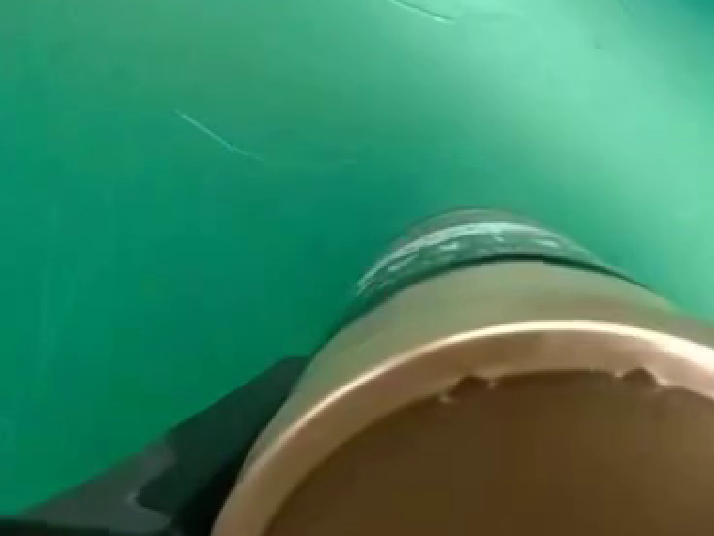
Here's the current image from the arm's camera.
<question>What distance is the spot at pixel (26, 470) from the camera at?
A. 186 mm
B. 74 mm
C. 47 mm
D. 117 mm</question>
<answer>A</answer>
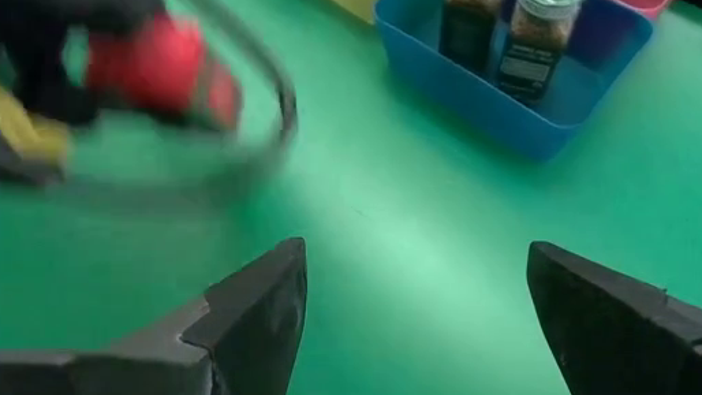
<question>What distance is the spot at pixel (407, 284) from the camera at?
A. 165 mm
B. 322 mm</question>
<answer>B</answer>
